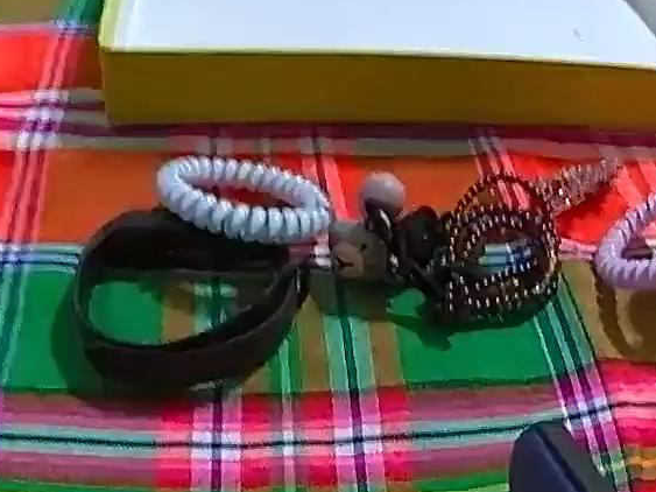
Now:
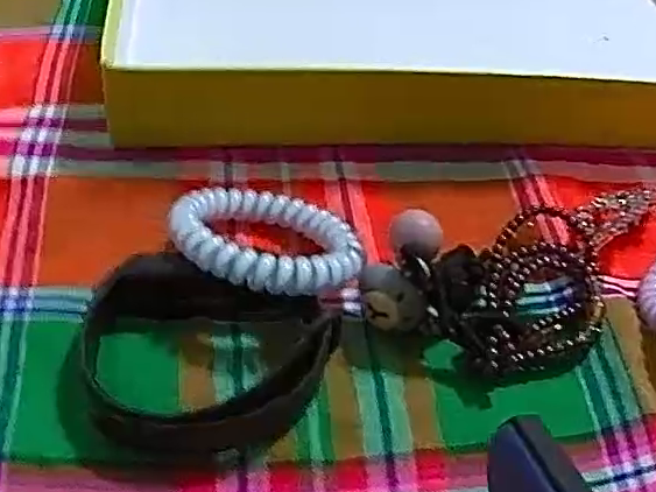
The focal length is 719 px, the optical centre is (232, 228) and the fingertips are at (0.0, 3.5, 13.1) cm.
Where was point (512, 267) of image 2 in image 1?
[471, 225]
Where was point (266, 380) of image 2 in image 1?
[239, 315]
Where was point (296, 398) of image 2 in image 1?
[267, 333]
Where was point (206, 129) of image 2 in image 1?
[196, 107]
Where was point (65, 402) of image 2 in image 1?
[59, 340]
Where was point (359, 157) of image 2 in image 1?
[336, 134]
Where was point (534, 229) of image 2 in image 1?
[494, 194]
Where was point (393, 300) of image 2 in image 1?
[357, 250]
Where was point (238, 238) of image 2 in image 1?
[218, 194]
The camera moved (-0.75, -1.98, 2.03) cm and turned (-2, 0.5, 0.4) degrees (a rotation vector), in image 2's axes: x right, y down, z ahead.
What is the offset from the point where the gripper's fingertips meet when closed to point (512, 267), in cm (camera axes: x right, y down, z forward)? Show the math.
Same point in image 1: (471, 225)
Lens distortion: noticeable, but triangulation still works here
Corrected for the turn = (471, 225) rotated by (2, -0.5, -0.4) degrees = (464, 198)
Disparity in y = 198 - 267 = -69 px
Pixels from centre = 198 - 228 = -30 px
Depth = (focal length · move down - pixels from centre · move ahead) / disparity = (719 · (-1.98) - (-30) · 2.03) / (-69) = (-1423.62 - (-60.9)) / (-69) = -1362.72 / (-69) = 19.7 cm
Right of the camera ≈ 8.1 cm
Down from the camera ≈ 1.1 cm
From the fingertips = (right, down, depth) - fingertips = (8.1, 1.1, 19.7) - (0.0, 3.5, 13.1) = (8.1, -2.4, 6.6) cm
Would closing now pinch that exact spot? no
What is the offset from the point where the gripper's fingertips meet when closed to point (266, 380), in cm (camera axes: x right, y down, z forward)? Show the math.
Same point in image 1: (239, 315)
Lens distortion: small
Corrected for the turn = (239, 315) rotated by (2, -0.5, -0.4) degrees = (233, 290)
Disparity in y = 290 - 380 = -90 px
Pixels from centre = 290 - 228 = 62 px
Depth = (focal length · move down - pixels from centre · move ahead) / disparity = (719 · (-1.98) - 62 · 2.03) / (-90) = (-1423.62 - 125.86) / (-90) = -1549.48 / (-90) = 17.2 cm
Right of the camera = (x - centre x) · depth / focal length = (266 - 232) · 17.2 / 719 = 0.8 cm
Down from the camera = (y - centre y) · depth / focal length = (380 - 228) · 17.2 / 719 = 3.6 cm
From the fingertips = (right, down, depth) - fingertips = (0.8, 3.6, 17.2) - (0.0, 3.5, 13.1) = (0.8, 0.1, 4.1) cm
Would closing now pinch that exact spot? no
